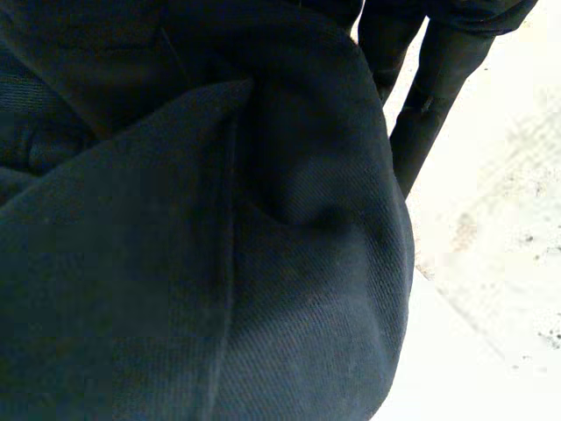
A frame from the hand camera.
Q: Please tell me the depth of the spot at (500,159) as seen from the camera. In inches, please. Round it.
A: It's 21 inches away.
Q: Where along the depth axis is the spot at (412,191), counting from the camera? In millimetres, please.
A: The camera is 610 millimetres from the spot at (412,191).
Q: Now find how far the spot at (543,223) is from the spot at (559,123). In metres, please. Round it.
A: Roughly 0.15 metres.
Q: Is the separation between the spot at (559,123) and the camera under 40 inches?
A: Yep.
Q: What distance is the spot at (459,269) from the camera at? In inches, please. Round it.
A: Close to 21 inches.
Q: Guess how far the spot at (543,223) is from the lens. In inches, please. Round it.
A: 19 inches or so.
